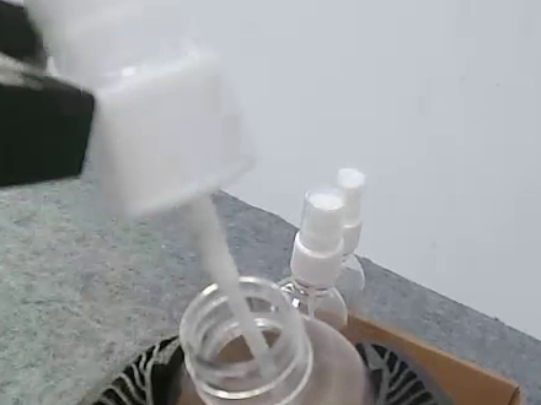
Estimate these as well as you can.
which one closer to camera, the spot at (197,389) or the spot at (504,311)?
spot at (197,389)
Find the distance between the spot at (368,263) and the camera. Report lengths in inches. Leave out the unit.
21.0
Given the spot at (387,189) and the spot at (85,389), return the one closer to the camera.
spot at (85,389)
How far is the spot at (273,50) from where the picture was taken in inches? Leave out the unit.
22.0
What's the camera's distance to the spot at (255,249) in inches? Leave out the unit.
20.2
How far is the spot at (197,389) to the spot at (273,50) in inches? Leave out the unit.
19.1
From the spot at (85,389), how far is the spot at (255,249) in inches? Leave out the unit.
9.0
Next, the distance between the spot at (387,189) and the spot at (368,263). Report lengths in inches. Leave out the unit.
2.9
